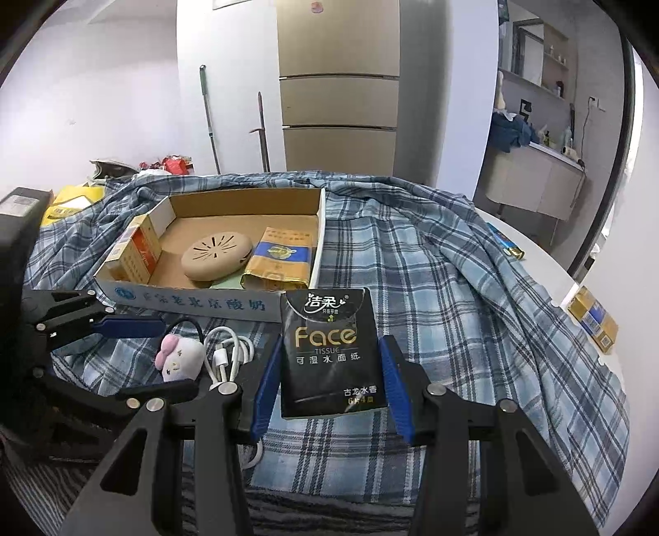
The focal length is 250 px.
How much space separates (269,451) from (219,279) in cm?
16.0

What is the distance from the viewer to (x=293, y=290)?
0.415ft

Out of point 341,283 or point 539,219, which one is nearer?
point 341,283

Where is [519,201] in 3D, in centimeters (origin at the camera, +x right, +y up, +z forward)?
(112.3, 43.3, 113.4)

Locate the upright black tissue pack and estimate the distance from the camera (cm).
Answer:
(329, 351), 11.0 cm

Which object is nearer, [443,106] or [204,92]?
[443,106]

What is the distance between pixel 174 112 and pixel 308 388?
3.64 m

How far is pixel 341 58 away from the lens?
769 millimetres

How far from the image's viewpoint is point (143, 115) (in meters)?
1.93

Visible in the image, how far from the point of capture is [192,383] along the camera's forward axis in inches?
5.14

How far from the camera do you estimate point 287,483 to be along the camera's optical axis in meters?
0.11

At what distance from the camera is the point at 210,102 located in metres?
1.31

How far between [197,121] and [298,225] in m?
1.78

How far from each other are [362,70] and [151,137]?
282.0cm

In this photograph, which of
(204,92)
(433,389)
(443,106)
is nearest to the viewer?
(433,389)

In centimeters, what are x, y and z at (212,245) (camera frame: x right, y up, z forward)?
(-12.8, 3.3, 25.8)

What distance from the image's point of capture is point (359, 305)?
123 mm

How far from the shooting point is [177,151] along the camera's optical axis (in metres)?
2.62
